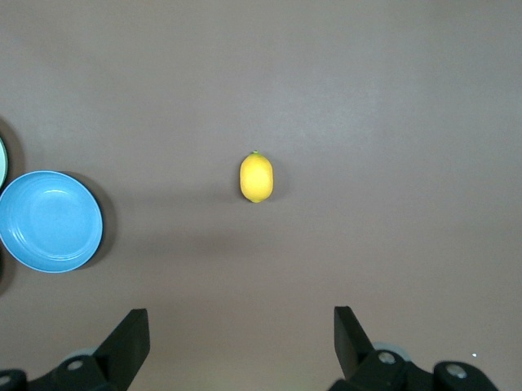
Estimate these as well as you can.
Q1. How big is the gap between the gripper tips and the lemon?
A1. Approximately 0.395 meters

